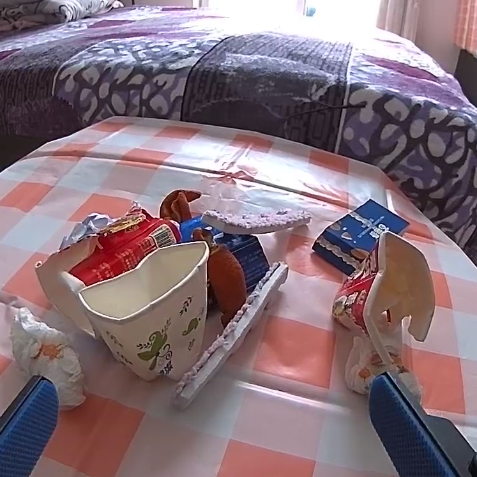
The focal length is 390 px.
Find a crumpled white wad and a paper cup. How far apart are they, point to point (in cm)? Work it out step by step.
Crumpled white wad: at (46, 350), depth ≈ 24.0 cm
Paper cup: at (152, 315), depth ≈ 21.2 cm
Gap in the image plane ≈ 8.1 cm
Depth gap = 24.0 - 21.2 = 2.8 cm
Distance = √(gap in the image plane² + depth gap²) = √(8.1² + 2.8²) = 8.6 cm
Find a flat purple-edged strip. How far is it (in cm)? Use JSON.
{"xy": [232, 334], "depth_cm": 25.9}
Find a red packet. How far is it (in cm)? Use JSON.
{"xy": [120, 251], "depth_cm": 25.5}
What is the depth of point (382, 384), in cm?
10.3
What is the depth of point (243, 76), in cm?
57.7
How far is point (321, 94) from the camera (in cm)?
54.9
